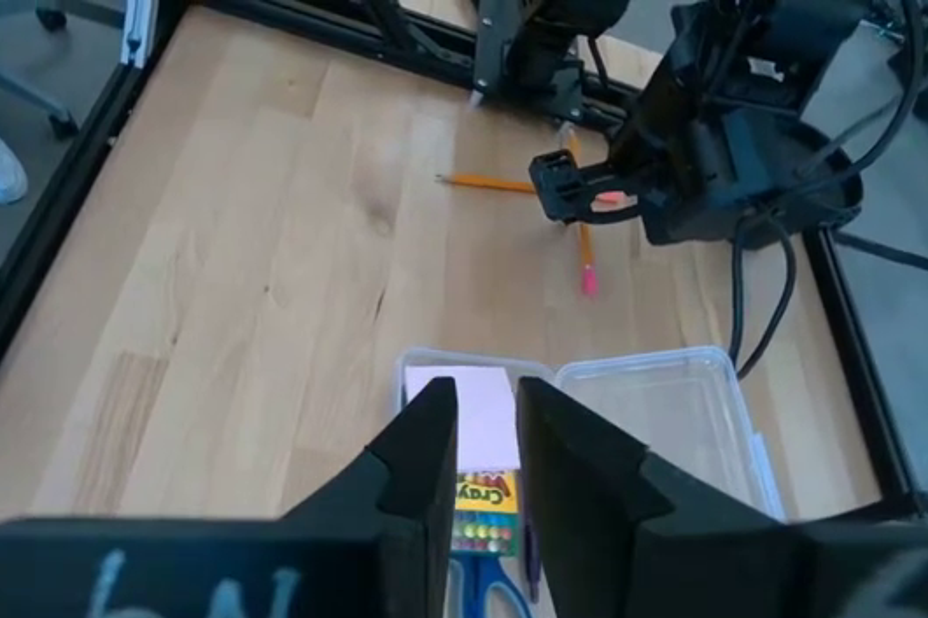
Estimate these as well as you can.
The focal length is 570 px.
| the green-yellow crayon box at 480,499 distance along gripper axis | 20cm. |
| the green-yellow crayon box at 480,499 vertical misalignment, end effector frame | Down by 19cm. |
